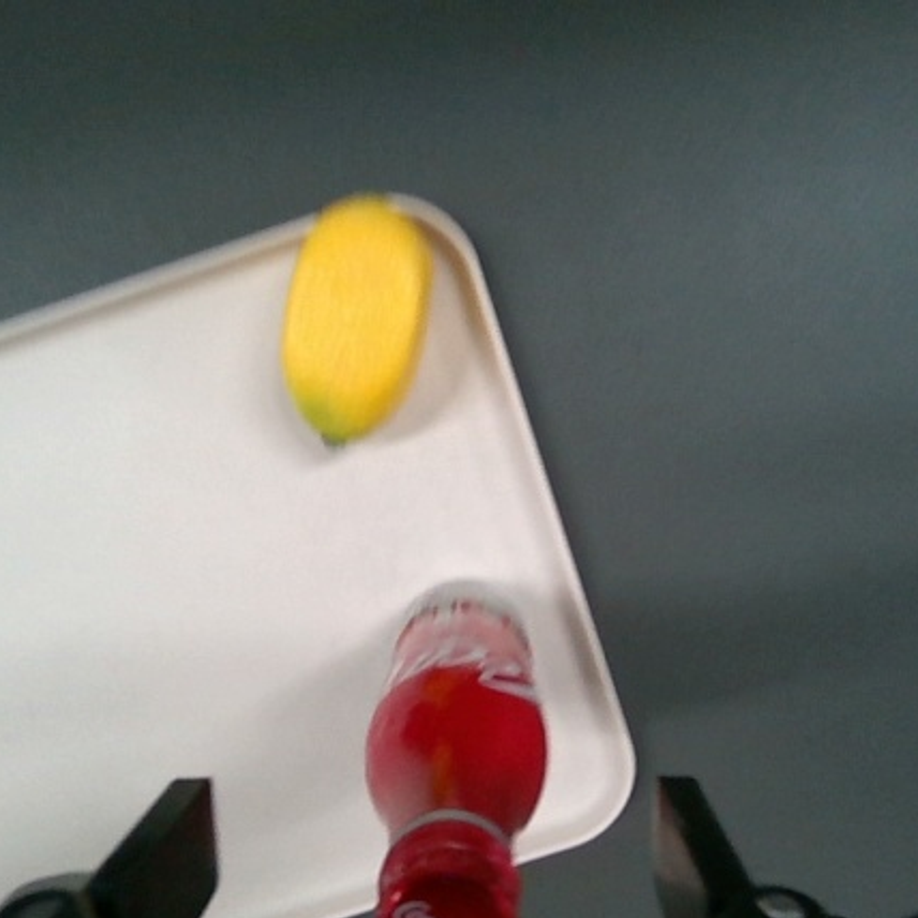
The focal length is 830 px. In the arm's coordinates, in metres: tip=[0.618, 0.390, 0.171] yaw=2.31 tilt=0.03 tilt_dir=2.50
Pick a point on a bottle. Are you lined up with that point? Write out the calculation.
Bottle: pixel (457, 796)
Going straight down, the gripper lands at: (438, 634)
Gap right in the picture: about 0.006 m
Gap up in the picture: about -0.023 m
Picture right, in the arm's axes = (cos(yaw), sin(yaw)) = (cos(2.31), sin(2.31)) = (-0.674, 0.739)
Picture up, in the arm's axes = (-sin(yaw), cos(yaw)) = (-0.739, -0.674)
Move = gap right * picture right + gap up * picture up = 0.006 * (-0.674, 0.739) + (-0.023) * (-0.739, -0.674) = (0.013, 0.020) m
Goal = tip + move = (0.618, 0.390) + (0.013, 0.020) = (0.631, 0.410) m
Length of the move = sqrt(0.013^2 + 0.020^2) = 0.024 m
Lined up (within 0.02 m)? 0.024 >= 0.02, so no
